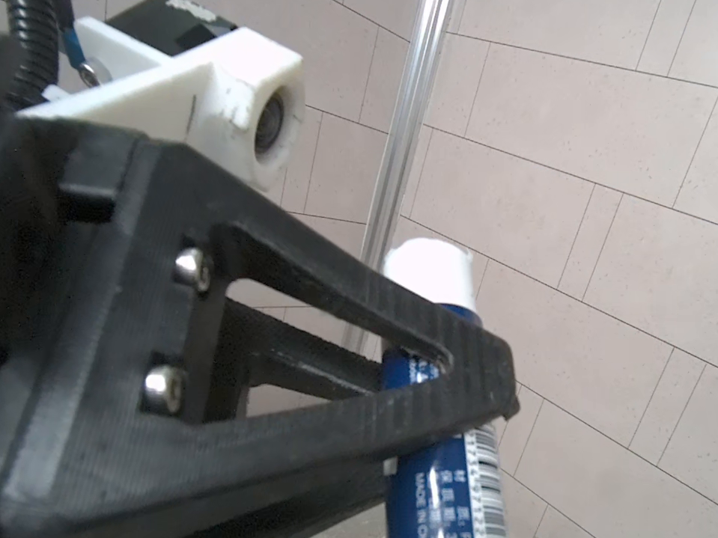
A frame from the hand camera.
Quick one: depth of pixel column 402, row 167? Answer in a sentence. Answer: It's roughly 0.806 m from the lens.
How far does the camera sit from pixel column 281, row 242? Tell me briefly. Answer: About 0.101 m from the camera.
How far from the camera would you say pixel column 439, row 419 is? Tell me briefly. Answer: Maybe 0.090 m.
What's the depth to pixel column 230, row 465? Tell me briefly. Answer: 0.076 m, roughly.
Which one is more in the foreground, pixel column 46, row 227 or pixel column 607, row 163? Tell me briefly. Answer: Looks like pixel column 46, row 227.
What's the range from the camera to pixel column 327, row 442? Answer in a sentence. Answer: Its depth is about 0.082 m.
